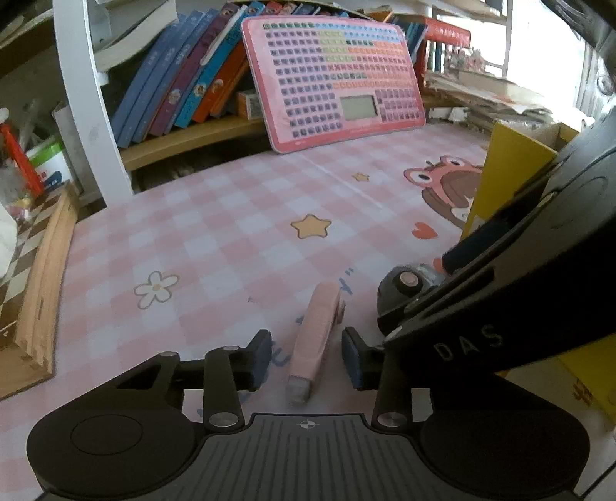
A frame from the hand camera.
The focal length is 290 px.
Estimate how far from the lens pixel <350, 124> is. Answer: 0.394 m
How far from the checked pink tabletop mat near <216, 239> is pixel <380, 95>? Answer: 0.365 m
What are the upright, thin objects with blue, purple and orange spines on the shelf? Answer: Books
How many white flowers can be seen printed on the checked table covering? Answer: One
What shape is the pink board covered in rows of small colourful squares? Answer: Rectangle with rounded corners
